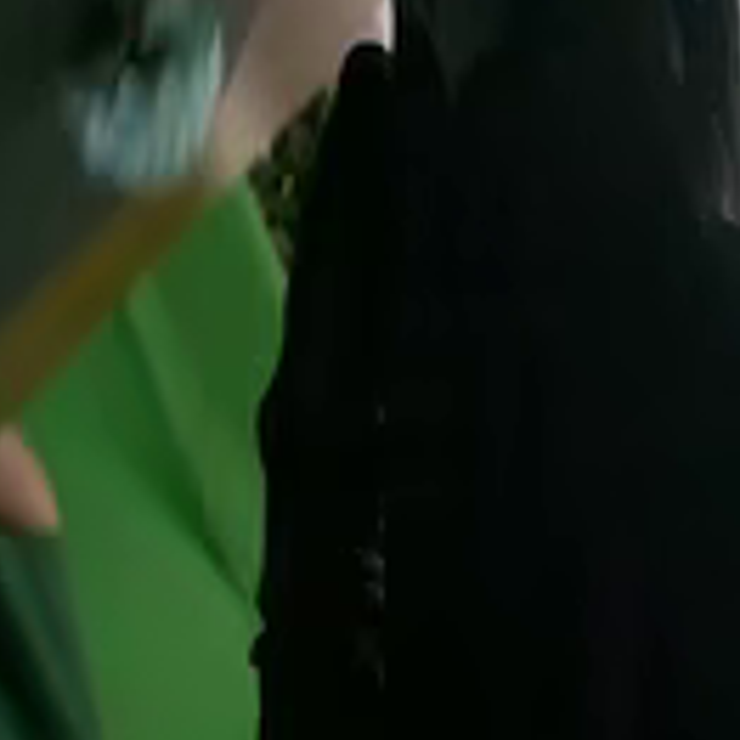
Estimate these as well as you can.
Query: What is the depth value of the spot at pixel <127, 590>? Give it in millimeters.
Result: 1310
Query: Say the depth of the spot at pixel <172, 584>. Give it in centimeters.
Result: 136.4
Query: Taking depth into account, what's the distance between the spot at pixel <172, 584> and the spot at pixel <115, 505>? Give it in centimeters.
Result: 13.7
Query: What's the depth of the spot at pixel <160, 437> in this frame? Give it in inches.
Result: 55.6
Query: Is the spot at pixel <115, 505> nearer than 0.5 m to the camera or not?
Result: no
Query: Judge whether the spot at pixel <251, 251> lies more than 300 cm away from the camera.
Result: no
